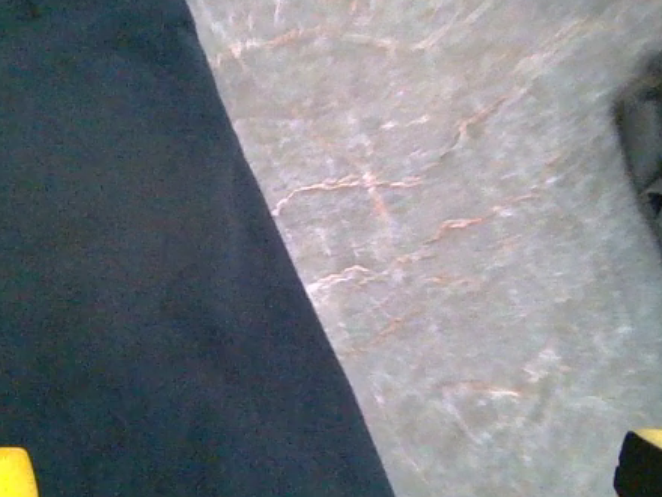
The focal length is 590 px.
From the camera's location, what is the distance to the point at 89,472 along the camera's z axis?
19.6 cm

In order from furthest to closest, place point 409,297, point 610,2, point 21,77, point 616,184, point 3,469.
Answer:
point 610,2
point 616,184
point 409,297
point 21,77
point 3,469

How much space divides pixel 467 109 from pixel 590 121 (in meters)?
0.098

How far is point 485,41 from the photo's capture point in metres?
0.323

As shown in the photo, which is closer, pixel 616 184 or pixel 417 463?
pixel 417 463

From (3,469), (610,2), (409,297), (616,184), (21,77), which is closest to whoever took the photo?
(3,469)

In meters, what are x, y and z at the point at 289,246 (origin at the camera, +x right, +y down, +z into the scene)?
(-0.017, -0.001, 0.246)

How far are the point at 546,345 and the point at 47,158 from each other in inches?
9.86

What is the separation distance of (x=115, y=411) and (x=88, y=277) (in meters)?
0.047

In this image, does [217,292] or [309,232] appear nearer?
[217,292]

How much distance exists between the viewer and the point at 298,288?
0.799 ft

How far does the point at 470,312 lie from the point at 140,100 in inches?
6.98

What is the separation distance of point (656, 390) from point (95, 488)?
30.8cm

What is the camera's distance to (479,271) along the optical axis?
0.295 m

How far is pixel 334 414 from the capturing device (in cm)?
24.0

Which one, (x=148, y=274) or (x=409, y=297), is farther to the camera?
(x=409, y=297)

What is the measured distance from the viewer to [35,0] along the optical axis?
210 mm

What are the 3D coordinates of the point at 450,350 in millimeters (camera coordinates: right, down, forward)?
(56, 47, 279)

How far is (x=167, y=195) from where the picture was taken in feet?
0.733

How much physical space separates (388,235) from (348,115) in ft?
0.191

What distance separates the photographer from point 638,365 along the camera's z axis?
34.4 cm

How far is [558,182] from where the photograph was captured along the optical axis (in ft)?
1.096

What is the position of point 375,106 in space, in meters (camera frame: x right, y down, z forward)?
(0.021, -0.067, 0.279)
